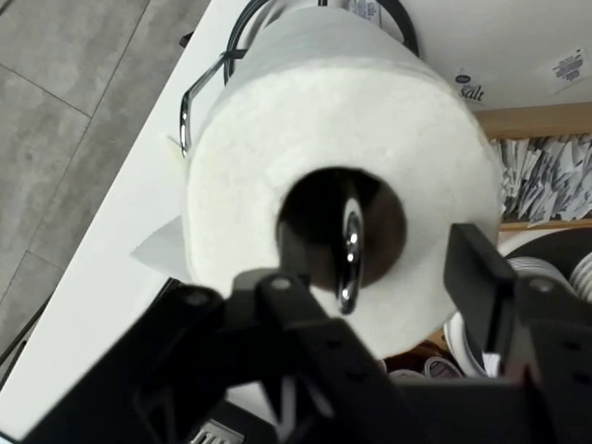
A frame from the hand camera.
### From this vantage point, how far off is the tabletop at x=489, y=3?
44.6 centimeters

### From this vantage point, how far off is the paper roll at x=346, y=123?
16.2 centimeters

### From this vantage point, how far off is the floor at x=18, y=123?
138.9 centimeters

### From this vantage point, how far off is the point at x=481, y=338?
14.3 centimeters

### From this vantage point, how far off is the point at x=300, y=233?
15.7 centimeters

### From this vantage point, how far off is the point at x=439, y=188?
17.2 centimeters

